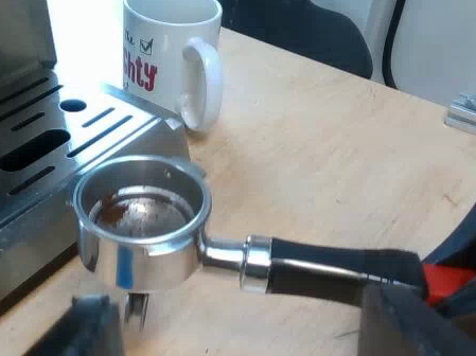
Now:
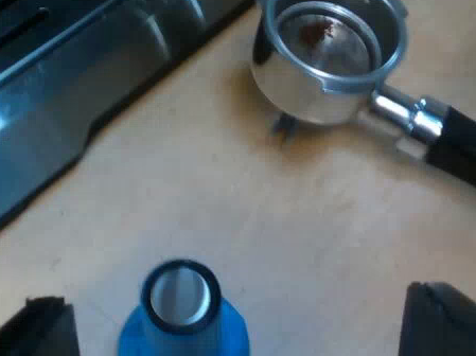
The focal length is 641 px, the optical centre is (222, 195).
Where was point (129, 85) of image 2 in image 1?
out of view
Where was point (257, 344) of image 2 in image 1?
out of view
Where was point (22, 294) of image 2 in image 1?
out of view
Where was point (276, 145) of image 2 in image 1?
out of view
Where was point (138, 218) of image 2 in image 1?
out of view
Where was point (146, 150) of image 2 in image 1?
out of view
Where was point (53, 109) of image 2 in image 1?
out of view
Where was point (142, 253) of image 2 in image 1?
out of view
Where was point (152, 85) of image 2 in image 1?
out of view
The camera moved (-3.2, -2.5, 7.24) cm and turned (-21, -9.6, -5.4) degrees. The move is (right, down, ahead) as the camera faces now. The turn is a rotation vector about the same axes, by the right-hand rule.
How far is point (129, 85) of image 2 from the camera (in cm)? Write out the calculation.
Match in image 1: out of view, so can't triangulate
Depth by eye ≈ 28.4 cm
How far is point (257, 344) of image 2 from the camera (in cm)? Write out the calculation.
Match in image 1: out of view, so can't triangulate
Depth by eye ≈ 25.8 cm
